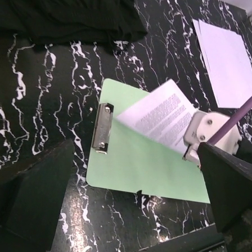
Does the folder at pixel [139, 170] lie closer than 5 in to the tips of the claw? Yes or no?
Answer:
no
